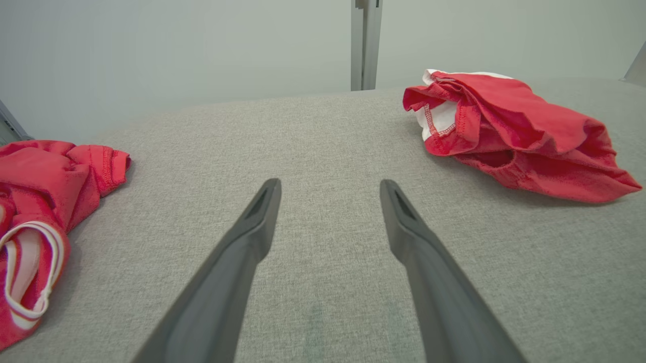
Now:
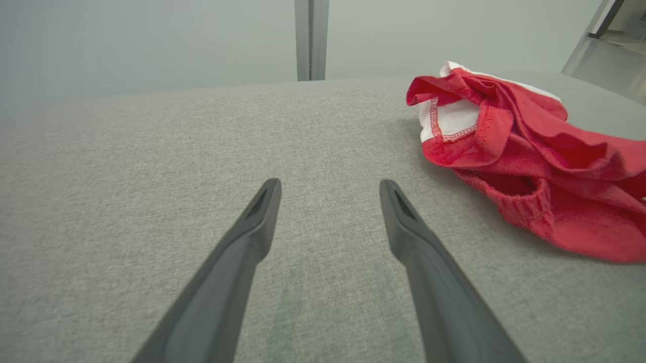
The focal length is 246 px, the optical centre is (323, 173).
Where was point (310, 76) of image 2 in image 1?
[362, 84]
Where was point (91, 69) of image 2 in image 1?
[190, 84]
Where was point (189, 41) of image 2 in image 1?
[264, 60]
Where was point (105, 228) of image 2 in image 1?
[240, 179]
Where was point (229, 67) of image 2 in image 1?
[294, 81]
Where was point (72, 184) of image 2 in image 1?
[212, 155]
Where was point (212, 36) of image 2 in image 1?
[282, 56]
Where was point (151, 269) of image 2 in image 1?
hidden
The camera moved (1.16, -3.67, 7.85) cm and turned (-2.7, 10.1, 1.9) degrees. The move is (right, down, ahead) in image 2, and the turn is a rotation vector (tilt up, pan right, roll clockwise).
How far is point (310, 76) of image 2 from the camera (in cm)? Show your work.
Match in image 1: (362, 84)
Lens distortion: small
Without the rotation = (362, 84) rotated by (2.7, -10.1, -1.9) degrees = (315, 71)
Disparity in x = 315 - 310 = 5 px, too small to triangulate
Depth by eye ~ 64.9 cm
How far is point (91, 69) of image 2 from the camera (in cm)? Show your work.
Match in image 1: (190, 84)
Lens distortion: too large to triangulate
Depth by eye ~ 49.3 cm
